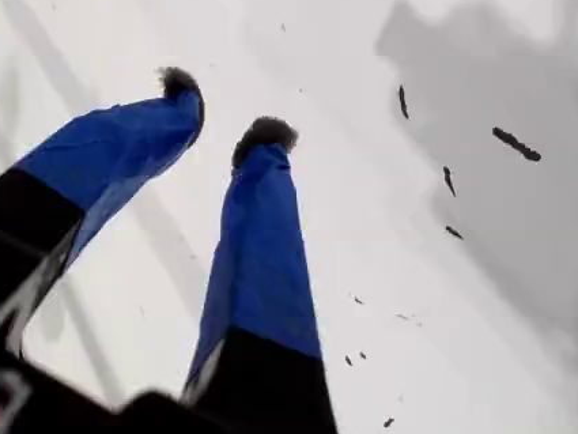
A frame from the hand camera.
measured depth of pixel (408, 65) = 18cm.
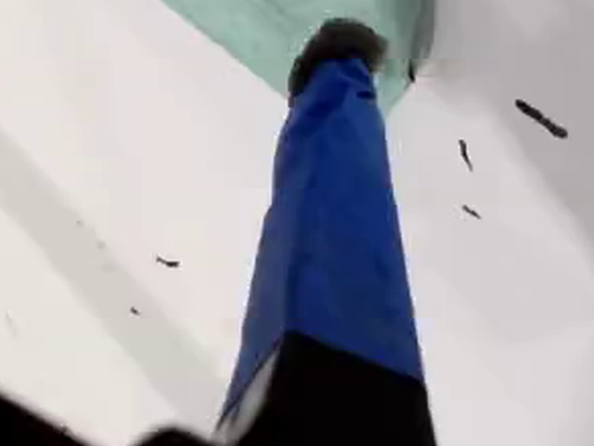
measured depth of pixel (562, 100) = 22cm.
